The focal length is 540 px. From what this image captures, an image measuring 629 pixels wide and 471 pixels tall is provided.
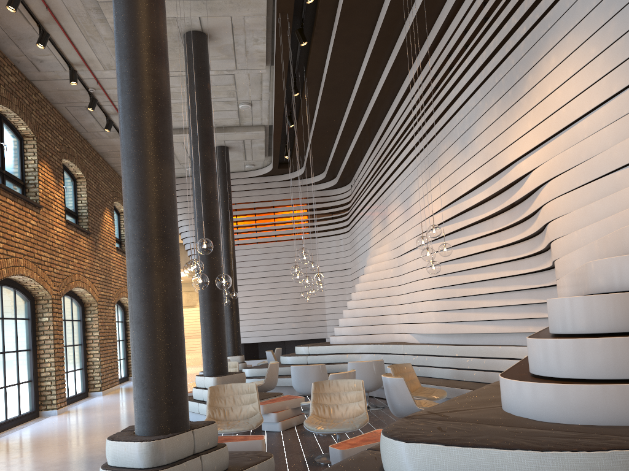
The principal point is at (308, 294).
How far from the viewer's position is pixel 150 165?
12.4ft

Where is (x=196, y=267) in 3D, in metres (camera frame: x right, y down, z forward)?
(-1.08, -0.25, 5.24)

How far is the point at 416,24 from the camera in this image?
24.6 feet

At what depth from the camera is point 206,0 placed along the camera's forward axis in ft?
24.9

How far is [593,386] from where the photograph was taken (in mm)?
2160

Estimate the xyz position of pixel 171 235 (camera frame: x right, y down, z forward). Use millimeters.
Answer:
(-967, -416, 3821)

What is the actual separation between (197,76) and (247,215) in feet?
28.4

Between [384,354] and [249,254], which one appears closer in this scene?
[384,354]

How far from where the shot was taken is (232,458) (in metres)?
4.36

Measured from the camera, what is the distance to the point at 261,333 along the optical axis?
16.6 m

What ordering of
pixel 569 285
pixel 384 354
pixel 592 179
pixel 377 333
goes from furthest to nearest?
pixel 377 333 > pixel 384 354 > pixel 592 179 > pixel 569 285

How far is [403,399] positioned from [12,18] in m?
7.74

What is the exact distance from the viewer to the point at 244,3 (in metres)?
7.74

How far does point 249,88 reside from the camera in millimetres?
10780

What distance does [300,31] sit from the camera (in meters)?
8.38

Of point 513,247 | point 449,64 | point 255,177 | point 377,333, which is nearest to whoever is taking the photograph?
point 513,247

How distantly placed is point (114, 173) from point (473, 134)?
39.0 ft

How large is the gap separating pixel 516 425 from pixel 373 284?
8.79 m

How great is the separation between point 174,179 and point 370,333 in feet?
24.3

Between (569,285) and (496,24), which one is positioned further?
(496,24)

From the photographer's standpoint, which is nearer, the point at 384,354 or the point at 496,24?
the point at 496,24

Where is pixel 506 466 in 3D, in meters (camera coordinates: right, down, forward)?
(0.70, 0.61, 1.91)

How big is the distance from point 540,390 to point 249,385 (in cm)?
427
